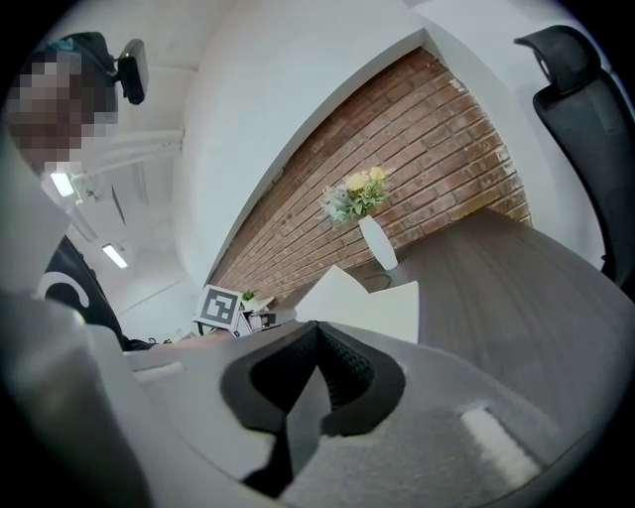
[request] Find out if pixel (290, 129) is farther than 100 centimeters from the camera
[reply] Nope.
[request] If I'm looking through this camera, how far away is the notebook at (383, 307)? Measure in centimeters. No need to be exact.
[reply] Roughly 35 centimeters.
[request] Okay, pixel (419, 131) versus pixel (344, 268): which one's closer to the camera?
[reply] Pixel (419, 131).
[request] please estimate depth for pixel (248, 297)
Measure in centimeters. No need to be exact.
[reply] Roughly 130 centimeters.
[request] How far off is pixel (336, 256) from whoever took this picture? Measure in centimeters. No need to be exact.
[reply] Roughly 83 centimeters.
